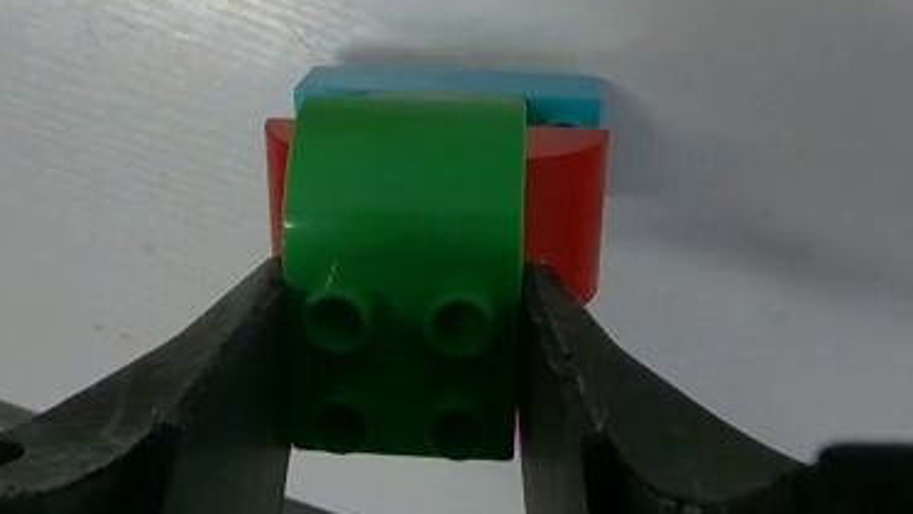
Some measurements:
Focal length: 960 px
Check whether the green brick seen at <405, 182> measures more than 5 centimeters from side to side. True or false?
false

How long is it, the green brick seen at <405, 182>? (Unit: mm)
around 53 millimeters

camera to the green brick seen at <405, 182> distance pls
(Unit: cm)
around 14 centimeters

